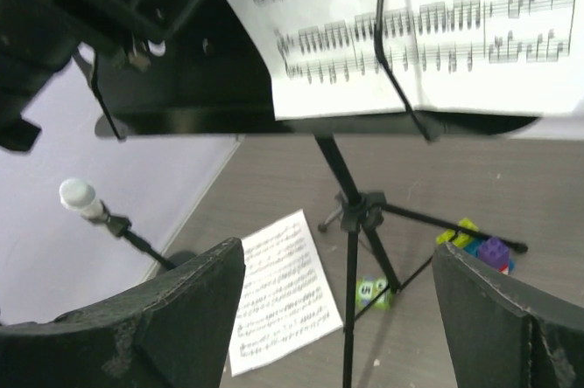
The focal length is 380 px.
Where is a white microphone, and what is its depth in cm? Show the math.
Pixel: (77, 193)
Endpoints: (77, 211), (91, 186)
Span in pixels = sqrt((91 - 77)^2 + (211 - 186)^2) = 29 px
Real span ≈ 4.7 cm
Depth = focal length * real span / span in pixels = 380 * 4.7 / 29 = 61.6 cm
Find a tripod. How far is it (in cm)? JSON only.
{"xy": [363, 204], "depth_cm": 45.8}
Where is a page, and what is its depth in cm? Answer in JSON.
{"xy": [288, 312], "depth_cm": 69.9}
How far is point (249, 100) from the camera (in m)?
0.293
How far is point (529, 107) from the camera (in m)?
0.190
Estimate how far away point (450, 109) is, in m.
0.221
